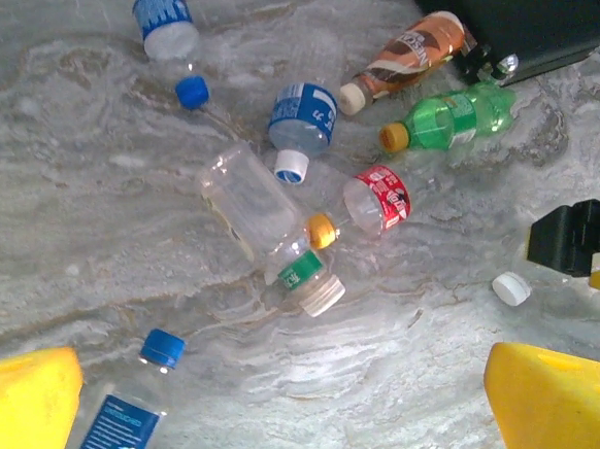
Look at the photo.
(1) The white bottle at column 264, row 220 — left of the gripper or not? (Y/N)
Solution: Y
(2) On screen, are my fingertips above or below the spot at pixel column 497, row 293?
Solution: below
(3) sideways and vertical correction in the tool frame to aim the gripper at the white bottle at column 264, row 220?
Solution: 1.3 centimeters left, 8.1 centimeters down
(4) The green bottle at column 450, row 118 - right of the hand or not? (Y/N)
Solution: Y
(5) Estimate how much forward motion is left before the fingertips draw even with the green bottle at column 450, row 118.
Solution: 34.9 centimeters
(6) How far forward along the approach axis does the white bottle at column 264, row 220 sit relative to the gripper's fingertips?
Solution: 24.3 centimeters
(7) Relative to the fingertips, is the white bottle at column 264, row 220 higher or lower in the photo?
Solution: higher
